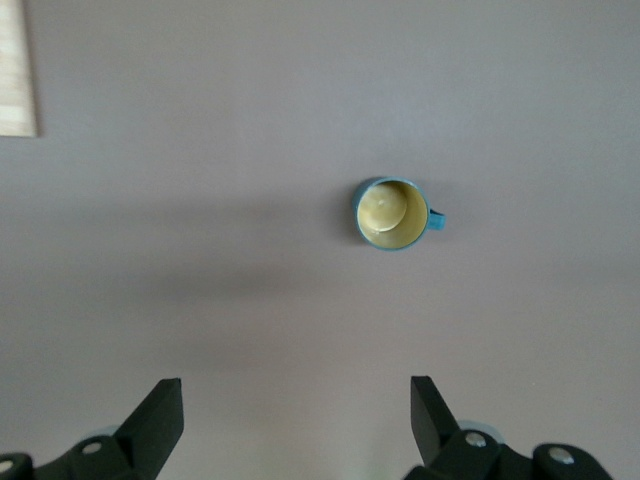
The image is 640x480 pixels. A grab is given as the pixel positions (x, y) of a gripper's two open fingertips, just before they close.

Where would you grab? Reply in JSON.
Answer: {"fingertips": [[398, 210], [439, 193]]}

